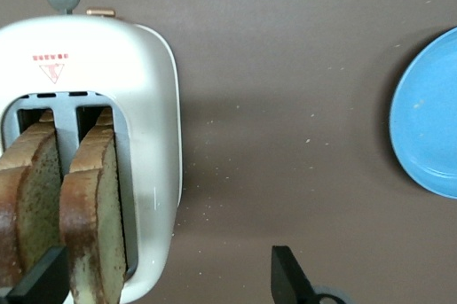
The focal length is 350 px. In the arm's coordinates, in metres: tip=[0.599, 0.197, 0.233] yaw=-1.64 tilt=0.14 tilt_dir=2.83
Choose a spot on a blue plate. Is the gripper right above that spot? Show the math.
Blue plate: at (431, 121)
Going straight down, the gripper lands at: (190, 130)
Error right in the picture ≈ 0.271 m
Error up in the picture ≈ 0.009 m
Picture right, in the arm's axes = (cos(yaw), sin(yaw)) = (cos(-1.64), sin(-1.64)) = (-0.069, -0.998)
Picture up, in the arm's axes = (-sin(yaw), cos(yaw)) = (0.998, -0.069)
Move = error right × picture right + error up × picture up = 0.271 × (-0.069, -0.998) + 0.009 × (0.998, -0.069) = (-0.010, -0.271) m
New position = tip + move = (0.599, 0.197) + (-0.010, -0.271) = (0.589, -0.074) m
Length of the move = √((-0.010)² + (-0.271)²) = 0.271 m
Lined up (within 0.02 m)? 0.271 ≥ 0.02, so no
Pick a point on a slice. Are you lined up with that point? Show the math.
Slice: at (19, 195)
Going straight down, the gripper lands at: (190, 130)
Error right in the picture ≈ -0.082 m
Error up in the picture ≈ 0.020 m (measured parallel to the ground, though from here the point appears below the landing spot)
Picture right, in the arm's axes = (cos(yaw), sin(yaw)) = (cos(-1.64), sin(-1.64)) = (-0.069, -0.998)
Picture up, in the arm's axes = (-sin(yaw), cos(yaw)) = (0.998, -0.069)
Move = error right × picture right + error up × picture up = -0.082 × (-0.069, -0.998) + 0.020 × (0.998, -0.069) = (0.026, 0.080) m
New position = tip + move = (0.599, 0.197) + (0.026, 0.080) = (0.625, 0.277) m
Length of the move = √(0.026² + 0.080²) = 0.084 m
Lined up (within 0.02 m)? 0.084 ≥ 0.02, so no
